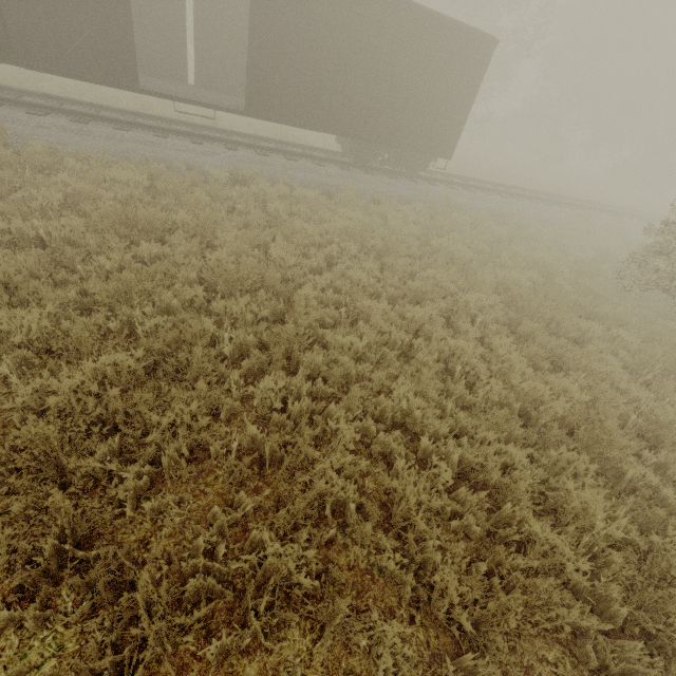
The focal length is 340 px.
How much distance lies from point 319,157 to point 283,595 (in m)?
13.2

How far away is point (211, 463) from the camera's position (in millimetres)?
3605

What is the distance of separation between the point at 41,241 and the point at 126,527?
5.46m

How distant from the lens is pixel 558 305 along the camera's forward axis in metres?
7.77

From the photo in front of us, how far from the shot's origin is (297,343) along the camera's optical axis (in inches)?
194

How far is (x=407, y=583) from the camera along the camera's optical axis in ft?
10.1

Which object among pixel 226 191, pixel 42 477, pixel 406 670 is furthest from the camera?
pixel 226 191

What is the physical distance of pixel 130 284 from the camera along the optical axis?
475 centimetres

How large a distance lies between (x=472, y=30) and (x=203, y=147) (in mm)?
9276

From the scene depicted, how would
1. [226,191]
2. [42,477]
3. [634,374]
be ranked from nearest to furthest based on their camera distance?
1. [42,477]
2. [634,374]
3. [226,191]

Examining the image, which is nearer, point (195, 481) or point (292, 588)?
point (292, 588)

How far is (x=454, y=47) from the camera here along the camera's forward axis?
35.6 ft

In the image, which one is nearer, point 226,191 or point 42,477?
point 42,477

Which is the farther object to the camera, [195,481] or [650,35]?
[650,35]

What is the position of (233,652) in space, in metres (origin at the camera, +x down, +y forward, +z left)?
(2.35, 2.53, 0.78)

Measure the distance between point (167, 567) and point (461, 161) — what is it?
1116 inches

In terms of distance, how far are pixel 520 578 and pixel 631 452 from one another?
312cm

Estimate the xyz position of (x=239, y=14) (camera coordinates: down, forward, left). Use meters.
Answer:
(-10.73, 11.20, 3.27)

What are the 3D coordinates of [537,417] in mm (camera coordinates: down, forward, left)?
(1205, 5105, -3007)

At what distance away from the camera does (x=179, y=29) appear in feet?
36.0

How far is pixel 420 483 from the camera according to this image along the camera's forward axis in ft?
11.8

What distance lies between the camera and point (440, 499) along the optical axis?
358 cm

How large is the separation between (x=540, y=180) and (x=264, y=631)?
32.9 metres
